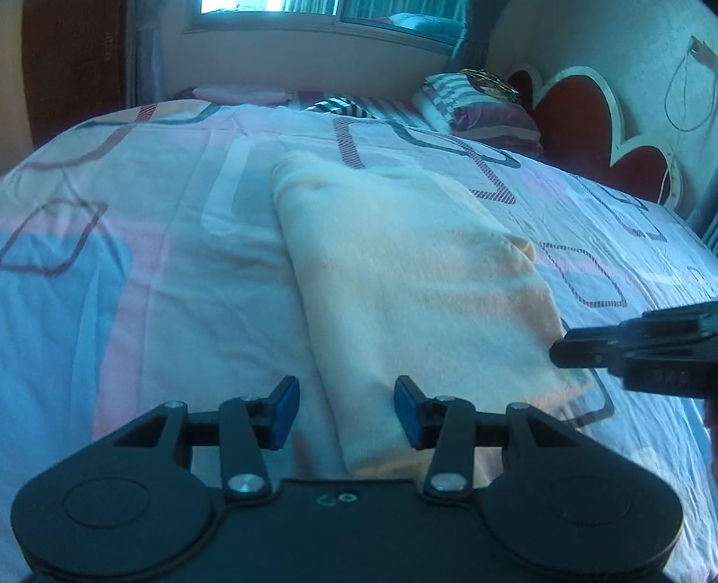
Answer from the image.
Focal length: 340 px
Work out how far the point at column 160, row 220 is from the camera's viewpoint.
Answer:
Approx. 0.241 meters.
The point at column 540, row 382 — depth?
Answer:
Approx. 0.187 meters.
What's the camera depth reading for the point at column 101, row 314?
Answer:
Approx. 0.166 meters.
